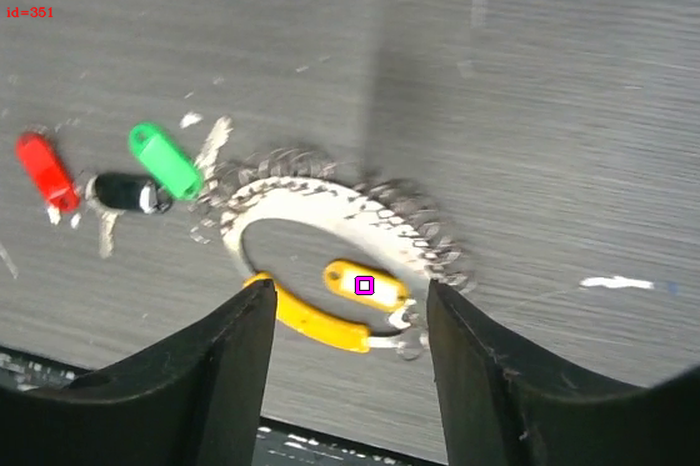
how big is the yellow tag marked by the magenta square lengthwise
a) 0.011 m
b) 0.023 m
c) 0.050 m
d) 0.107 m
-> c) 0.050 m
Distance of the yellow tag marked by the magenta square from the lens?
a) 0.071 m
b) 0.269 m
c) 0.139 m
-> b) 0.269 m
